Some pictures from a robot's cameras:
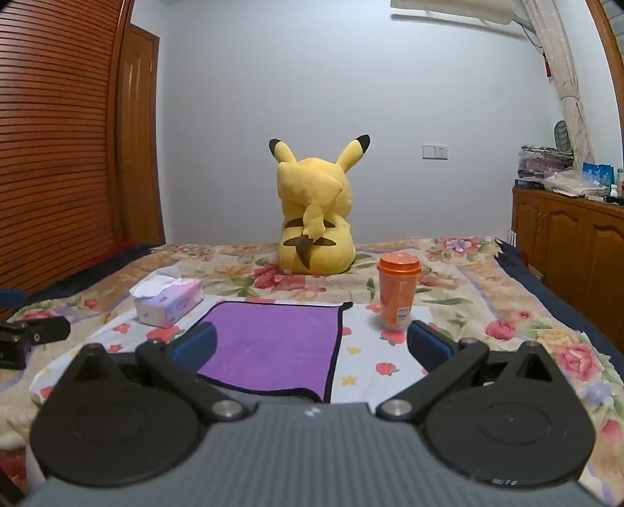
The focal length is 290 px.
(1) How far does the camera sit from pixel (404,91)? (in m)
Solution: ~1.55 metres
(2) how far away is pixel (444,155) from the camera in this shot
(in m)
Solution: ~1.62 metres
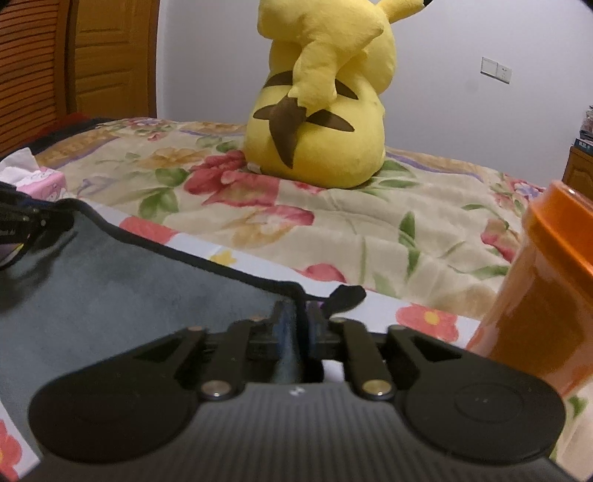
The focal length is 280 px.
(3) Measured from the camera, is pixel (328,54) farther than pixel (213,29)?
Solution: Nope
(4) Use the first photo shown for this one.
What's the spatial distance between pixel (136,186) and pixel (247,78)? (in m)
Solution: ~1.06 metres
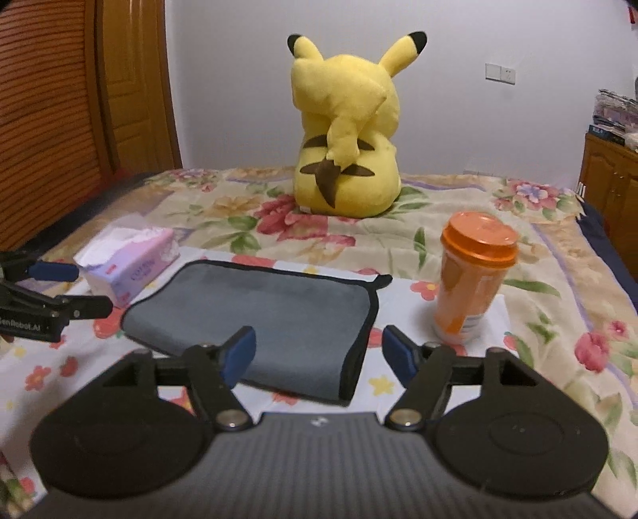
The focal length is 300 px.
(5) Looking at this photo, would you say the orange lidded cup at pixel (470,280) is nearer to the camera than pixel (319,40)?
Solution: Yep
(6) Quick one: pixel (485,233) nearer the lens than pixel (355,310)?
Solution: Yep
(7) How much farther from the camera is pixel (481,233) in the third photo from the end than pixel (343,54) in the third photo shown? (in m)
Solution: 0.47 metres
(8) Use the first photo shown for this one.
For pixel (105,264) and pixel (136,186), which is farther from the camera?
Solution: Pixel (136,186)
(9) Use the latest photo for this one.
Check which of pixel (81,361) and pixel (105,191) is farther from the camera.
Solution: Pixel (105,191)
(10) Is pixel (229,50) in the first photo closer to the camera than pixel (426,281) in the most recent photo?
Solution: Nope
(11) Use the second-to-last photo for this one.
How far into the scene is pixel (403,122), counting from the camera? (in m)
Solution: ~1.19 metres
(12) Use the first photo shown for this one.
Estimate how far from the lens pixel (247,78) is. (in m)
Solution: ~1.65 metres
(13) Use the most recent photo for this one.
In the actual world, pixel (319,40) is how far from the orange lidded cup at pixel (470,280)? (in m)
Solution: ~1.54 metres
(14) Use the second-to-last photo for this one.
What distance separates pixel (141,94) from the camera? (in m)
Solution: ~1.33 metres
